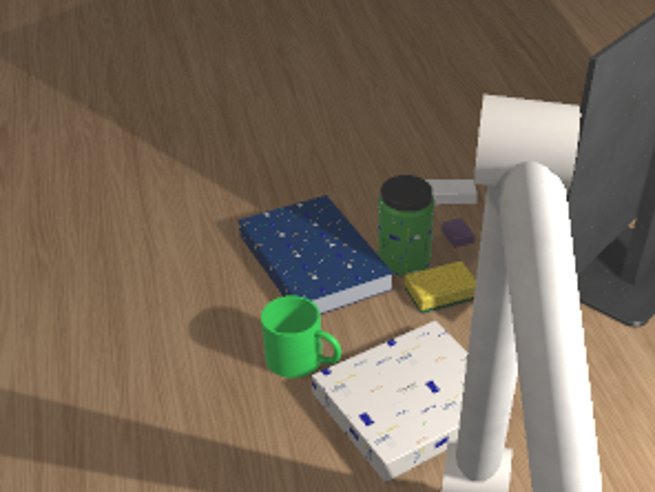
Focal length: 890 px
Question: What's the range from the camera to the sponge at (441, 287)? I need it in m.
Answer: I'd say 1.34 m.

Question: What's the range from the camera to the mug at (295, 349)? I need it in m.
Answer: I'd say 1.20 m.

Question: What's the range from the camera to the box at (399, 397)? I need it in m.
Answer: I'd say 1.15 m.

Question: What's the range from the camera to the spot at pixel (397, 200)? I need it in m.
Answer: I'd say 1.32 m.

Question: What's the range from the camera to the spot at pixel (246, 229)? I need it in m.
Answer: I'd say 1.45 m.

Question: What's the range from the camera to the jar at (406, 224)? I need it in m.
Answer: I'd say 1.34 m.

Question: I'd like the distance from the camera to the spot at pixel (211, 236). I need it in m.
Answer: It's 1.49 m away.

